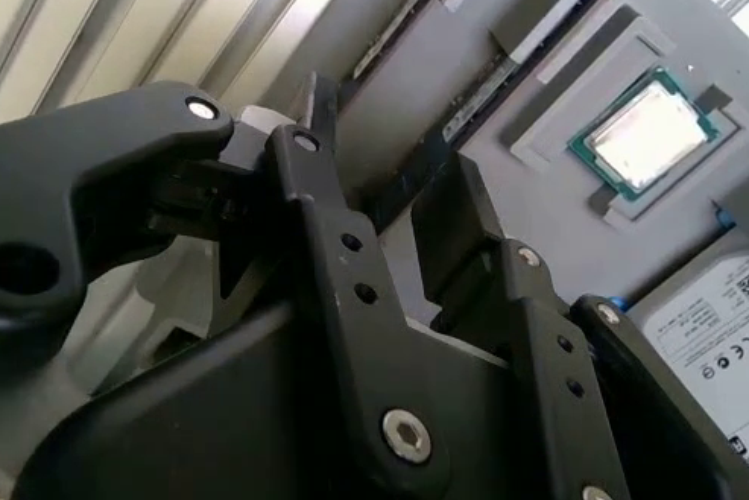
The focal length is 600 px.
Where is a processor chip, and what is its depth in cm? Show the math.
Location: (652, 128)
Opposite edges: (600, 175), (687, 99)
Apparent span = sqrt((687 - 600)**2 + (175 - 99)**2) = 116 px
Physical span ~ 3.6 cm
Depth = focal length * physical span / apparent span = 600 * 3.6 / 116 = 18.6 cm
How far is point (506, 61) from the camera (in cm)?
18.2
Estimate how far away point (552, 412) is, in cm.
7.7
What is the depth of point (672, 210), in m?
0.228
